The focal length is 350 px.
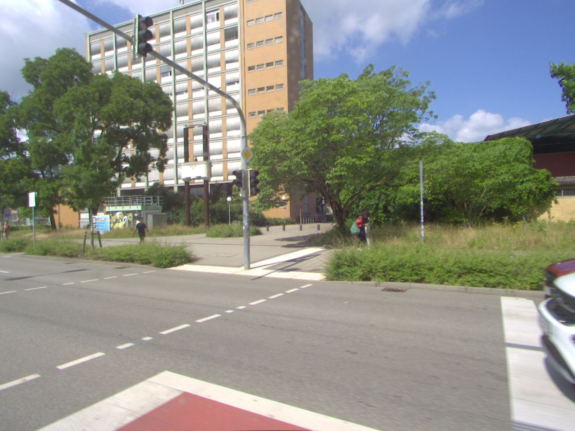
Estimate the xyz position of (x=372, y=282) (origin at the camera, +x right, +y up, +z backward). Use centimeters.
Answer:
(208, -159, -870)

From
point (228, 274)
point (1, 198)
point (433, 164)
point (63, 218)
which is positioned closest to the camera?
point (228, 274)

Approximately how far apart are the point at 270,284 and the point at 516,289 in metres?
5.40

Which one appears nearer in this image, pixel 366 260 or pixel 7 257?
pixel 366 260

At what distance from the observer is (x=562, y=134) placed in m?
43.8

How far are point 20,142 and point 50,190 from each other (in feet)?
29.5

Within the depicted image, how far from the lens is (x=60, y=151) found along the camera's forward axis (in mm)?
35125

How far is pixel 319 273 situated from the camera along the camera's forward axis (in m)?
10.4

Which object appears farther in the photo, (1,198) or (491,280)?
(1,198)

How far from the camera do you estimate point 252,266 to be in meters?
12.0

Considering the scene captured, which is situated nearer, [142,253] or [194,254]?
[142,253]

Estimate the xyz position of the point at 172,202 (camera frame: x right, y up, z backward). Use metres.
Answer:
(-14.58, 1.54, -44.09)

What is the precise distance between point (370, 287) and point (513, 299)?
2789 mm

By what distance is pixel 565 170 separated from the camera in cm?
4309

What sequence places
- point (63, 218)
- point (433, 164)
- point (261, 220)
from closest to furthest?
point (433, 164) → point (261, 220) → point (63, 218)

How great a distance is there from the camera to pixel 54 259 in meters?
16.5

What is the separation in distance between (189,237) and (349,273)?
1985 centimetres

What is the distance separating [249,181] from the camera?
11300 mm

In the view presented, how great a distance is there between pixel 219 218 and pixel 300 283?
32063mm

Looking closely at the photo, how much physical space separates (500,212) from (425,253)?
60.5ft

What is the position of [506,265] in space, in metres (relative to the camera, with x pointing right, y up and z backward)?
(4.68, -1.03, -7.72)

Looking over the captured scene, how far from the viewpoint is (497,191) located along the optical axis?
2011 cm

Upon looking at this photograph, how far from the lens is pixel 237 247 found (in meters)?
18.0
